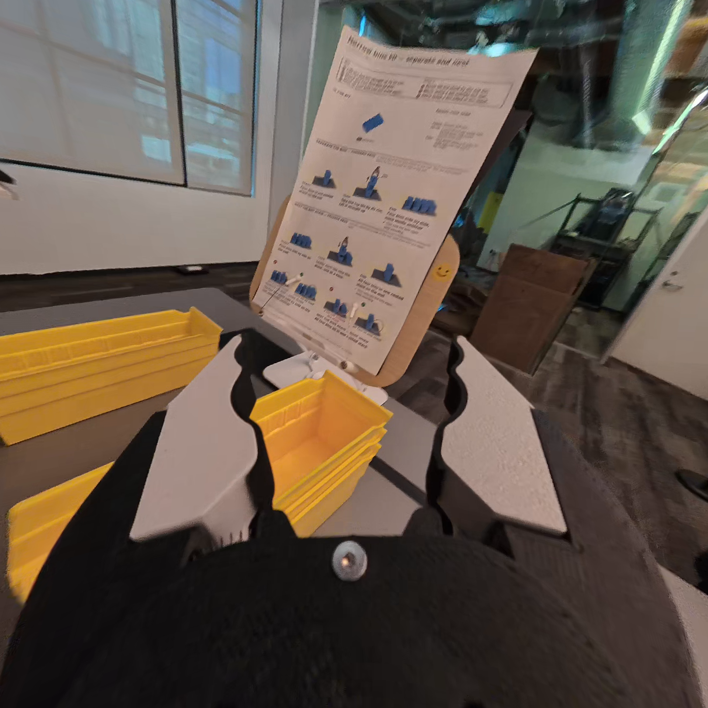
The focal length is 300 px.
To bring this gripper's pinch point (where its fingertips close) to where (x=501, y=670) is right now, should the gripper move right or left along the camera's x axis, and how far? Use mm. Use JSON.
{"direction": "right", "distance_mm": 21}

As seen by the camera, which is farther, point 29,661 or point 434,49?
point 434,49

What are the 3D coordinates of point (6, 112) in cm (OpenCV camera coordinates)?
(-213.6, -148.6, 182.6)

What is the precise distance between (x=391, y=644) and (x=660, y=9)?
4.391 metres

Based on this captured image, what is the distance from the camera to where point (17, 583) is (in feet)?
0.624

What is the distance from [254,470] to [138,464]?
28 mm

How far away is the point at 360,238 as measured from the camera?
442 mm

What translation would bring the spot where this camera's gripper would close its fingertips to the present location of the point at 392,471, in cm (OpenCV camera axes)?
(6.2, 19.5, 30.8)

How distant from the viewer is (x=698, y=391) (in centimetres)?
292.8

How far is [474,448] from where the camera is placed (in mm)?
75

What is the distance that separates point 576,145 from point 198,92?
574.6 cm

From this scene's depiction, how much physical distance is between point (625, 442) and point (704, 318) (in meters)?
1.970

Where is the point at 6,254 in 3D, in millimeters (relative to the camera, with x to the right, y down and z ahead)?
(-2376, -683, 2033)

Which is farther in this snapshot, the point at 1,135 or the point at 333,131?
the point at 1,135

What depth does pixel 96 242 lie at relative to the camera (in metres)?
2.372

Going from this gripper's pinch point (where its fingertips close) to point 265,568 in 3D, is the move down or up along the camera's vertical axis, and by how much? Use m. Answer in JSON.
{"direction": "down", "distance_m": 0.049}

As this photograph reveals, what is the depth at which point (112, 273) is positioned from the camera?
255.6cm

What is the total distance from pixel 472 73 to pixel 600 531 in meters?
0.523

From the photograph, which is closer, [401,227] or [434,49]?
[401,227]

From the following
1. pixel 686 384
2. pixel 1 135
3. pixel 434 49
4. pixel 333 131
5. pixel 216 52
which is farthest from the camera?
pixel 434 49

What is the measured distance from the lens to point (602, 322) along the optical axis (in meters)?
4.706

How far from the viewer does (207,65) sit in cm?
249.9

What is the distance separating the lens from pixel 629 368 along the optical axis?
3.209 m

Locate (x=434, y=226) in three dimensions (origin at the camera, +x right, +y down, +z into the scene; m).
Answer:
(0.106, -0.166, 0.389)

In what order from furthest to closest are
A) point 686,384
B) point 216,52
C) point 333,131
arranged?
point 686,384 → point 216,52 → point 333,131

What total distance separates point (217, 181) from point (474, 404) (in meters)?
3.633

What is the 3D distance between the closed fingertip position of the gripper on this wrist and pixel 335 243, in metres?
0.351
